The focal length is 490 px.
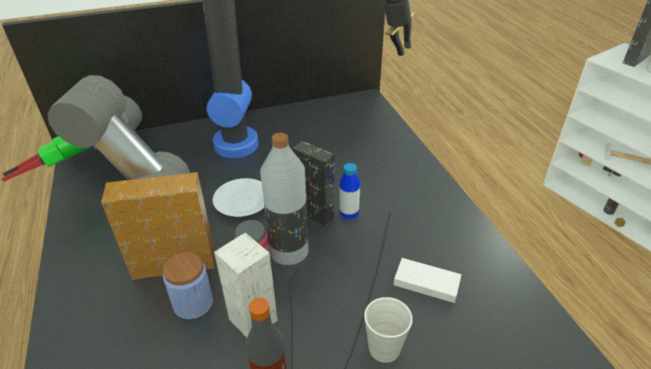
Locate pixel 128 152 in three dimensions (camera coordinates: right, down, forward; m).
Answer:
(-0.404, -0.065, 1.012)

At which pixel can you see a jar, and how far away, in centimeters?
(187,285), 92.5 centimeters

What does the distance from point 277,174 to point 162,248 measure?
0.301 meters

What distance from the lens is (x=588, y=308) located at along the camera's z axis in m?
2.045

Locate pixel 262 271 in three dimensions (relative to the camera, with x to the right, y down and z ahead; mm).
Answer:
(-110, 154, 869)

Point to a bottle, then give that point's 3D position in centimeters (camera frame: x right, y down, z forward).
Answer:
[285, 203], at (-8.0, 3.7, 97.9)

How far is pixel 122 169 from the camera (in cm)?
103.0

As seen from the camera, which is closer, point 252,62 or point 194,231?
point 194,231

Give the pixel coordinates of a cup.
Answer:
(387, 324)

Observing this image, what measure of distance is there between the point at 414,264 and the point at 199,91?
2.821 feet

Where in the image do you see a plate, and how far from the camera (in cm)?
(239, 197), 126.5 cm

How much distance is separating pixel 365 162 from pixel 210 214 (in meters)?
0.449

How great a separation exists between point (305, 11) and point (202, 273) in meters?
0.872

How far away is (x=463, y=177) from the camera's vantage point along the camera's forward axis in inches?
107.07

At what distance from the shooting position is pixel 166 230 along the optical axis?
996mm

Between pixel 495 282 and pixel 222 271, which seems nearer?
pixel 222 271

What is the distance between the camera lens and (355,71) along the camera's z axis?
164.2 cm

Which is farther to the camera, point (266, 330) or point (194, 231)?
point (194, 231)

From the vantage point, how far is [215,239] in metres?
1.158

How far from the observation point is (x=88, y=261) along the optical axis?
43.63 inches

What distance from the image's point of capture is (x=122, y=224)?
0.966 metres
